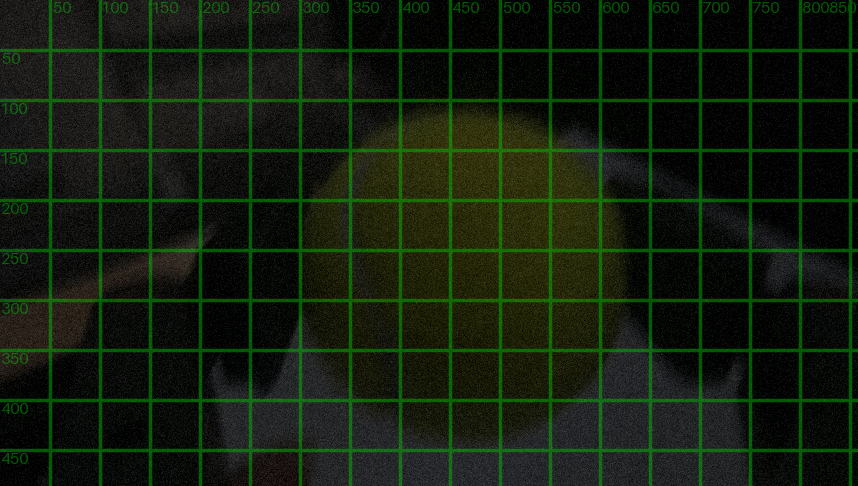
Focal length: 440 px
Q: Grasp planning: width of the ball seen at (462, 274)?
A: About 6.8 centimetres
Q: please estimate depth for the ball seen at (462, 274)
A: About 7.7 centimetres
